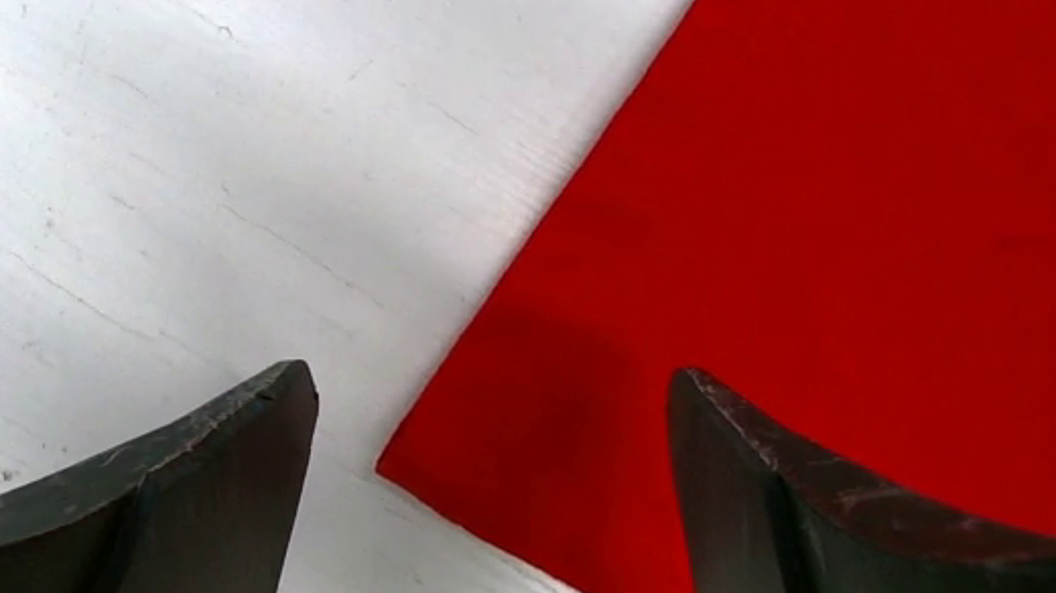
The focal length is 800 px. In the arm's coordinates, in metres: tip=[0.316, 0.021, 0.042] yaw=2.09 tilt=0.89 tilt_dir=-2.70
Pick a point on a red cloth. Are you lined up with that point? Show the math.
Red cloth: pixel (880, 195)
Spot straight below the gripper: (479, 369)
Offset right in the picture ≈ 0.091 m
Offset up in the picture ≈ 0.039 m
Picture right, in the arm's axes = (cos(yaw), sin(yaw)) = (cos(2.09), sin(2.09)) = (-0.496, 0.868)
Picture up, in the arm's axes = (-sin(yaw), cos(yaw)) = (-0.868, -0.496)
Move = offset right * picture right + offset up * picture up = 0.091 * (-0.496, 0.868) + 0.039 * (-0.868, -0.496) = (-0.079, 0.060) m
Target = tip + move = (0.316, 0.021) + (-0.079, 0.060) = (0.237, 0.081) m
Length of the move = sqrt((-0.079)^2 + 0.060^2) = 0.099 m
Lined up (within 0.02 m)? 0.099 >= 0.02, so no
